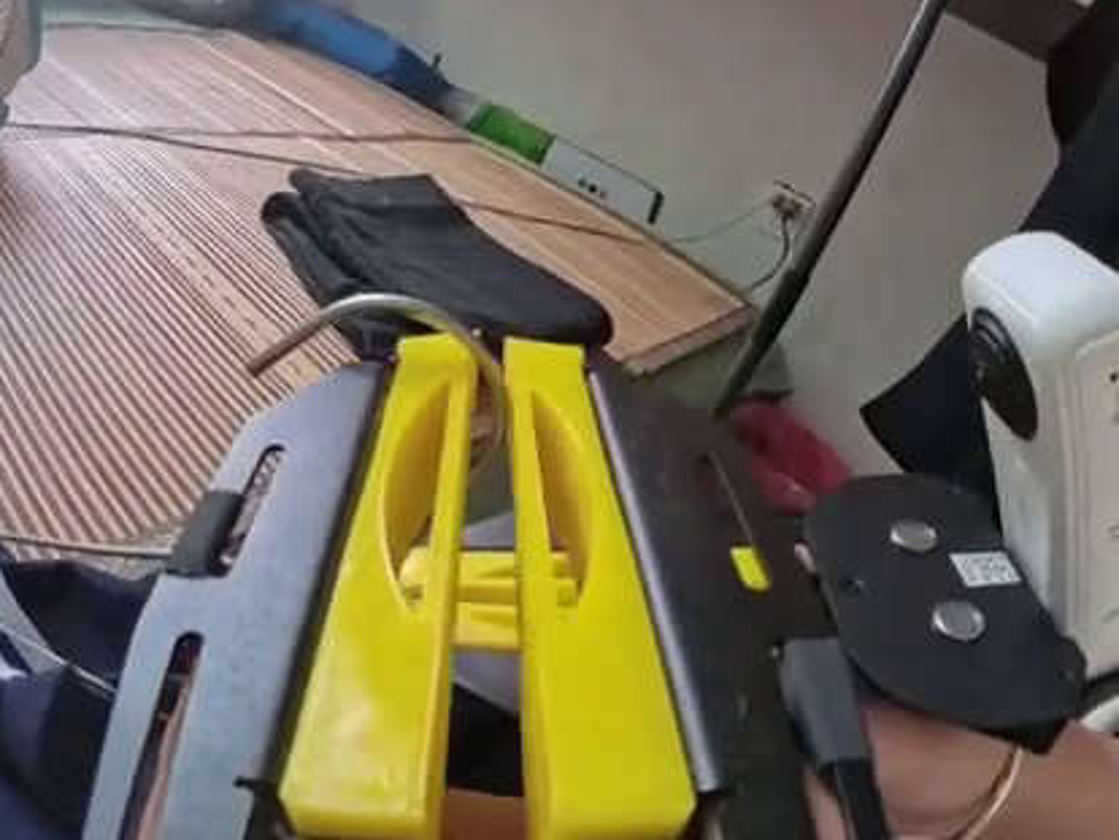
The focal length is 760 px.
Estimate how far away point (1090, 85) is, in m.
0.780
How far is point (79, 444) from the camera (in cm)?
59.8
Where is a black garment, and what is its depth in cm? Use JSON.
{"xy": [344, 233], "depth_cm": 100.5}
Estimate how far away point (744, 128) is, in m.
1.876
